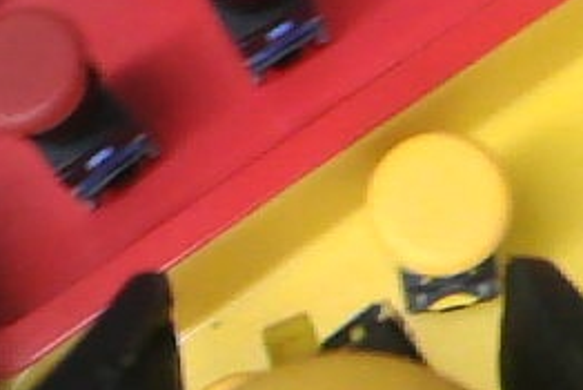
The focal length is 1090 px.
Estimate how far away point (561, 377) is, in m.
0.09
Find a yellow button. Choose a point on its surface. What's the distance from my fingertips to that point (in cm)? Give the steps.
Where the fingertips would meet: at (359, 353), depth ≈ 11.7 cm
Yellow button: at (439, 199), depth ≈ 28.7 cm
Ahead = object depth - fingertip depth = 28.7 - 11.7 = 17.0 cm
Right of the fingertips ≈ 2.5 cm
Down from the fingertips ≈ 0.7 cm
Straight-line distance = √(ahead² + right² + down²) = √(17.0² + 2.5² + 0.7²) = 17.2 cm
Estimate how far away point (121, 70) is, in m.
0.39
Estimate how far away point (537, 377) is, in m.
0.10
